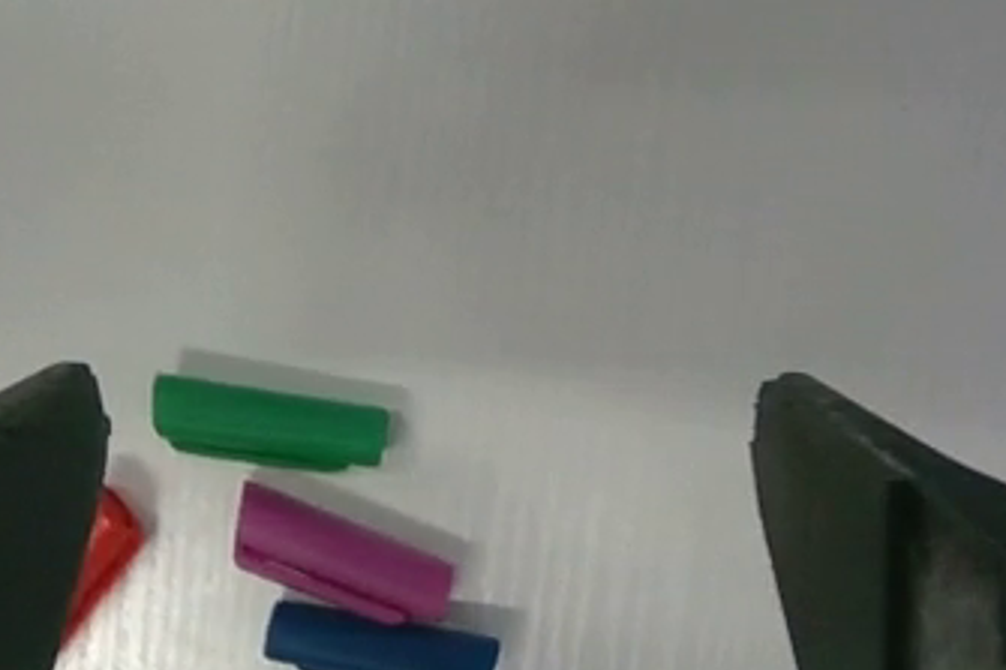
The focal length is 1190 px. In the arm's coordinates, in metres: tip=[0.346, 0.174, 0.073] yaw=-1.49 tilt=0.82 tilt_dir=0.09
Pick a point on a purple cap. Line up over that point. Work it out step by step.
Purple cap: pixel (292, 542)
Going straight down, the gripper lands at: (459, 316)
Offset right in the image ~ -0.029 m
Offset up in the image ~ -0.040 m
Image right, in the arm's axes = (cos(yaw), sin(yaw)) = (cos(-1.49), sin(-1.49)) = (0.081, -0.997)
Image up, in the arm's axes = (-sin(yaw), cos(yaw)) = (0.997, 0.081)
Move = offset right * image right + offset up * image up = -0.029 * (0.081, -0.997) + (-0.040) * (0.997, 0.081) = (-0.042, 0.026) m
Target = tip + move = (0.346, 0.174) + (-0.042, 0.026) = (0.304, 0.200) m
Length of the move = sqrt((-0.042)**2 + 0.026**2) = 0.049 m
Lined up before the move (within 0.02 m)? 0.049 >= 0.02, so no
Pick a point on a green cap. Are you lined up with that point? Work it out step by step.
Green cap: pixel (205, 419)
Going straight down, the gripper lands at: (459, 316)
Offset right in the image ~ -0.045 m
Offset up in the image ~ -0.017 m
Image right, in the arm's axes = (cos(yaw), sin(yaw)) = (cos(-1.49), sin(-1.49)) = (0.081, -0.997)
Image up, in the arm's axes = (-sin(yaw), cos(yaw)) = (0.997, 0.081)
Move = offset right * image right + offset up * image up = -0.045 * (0.081, -0.997) + (-0.017) * (0.997, 0.081) = (-0.021, 0.043) m
Target = tip + move = (0.346, 0.174) + (-0.021, 0.043) = (0.325, 0.217) m
Length of the move = sqrt((-0.021)**2 + 0.043**2) = 0.048 m
Lined up (within 0.02 m)? 0.048 >= 0.02, so no
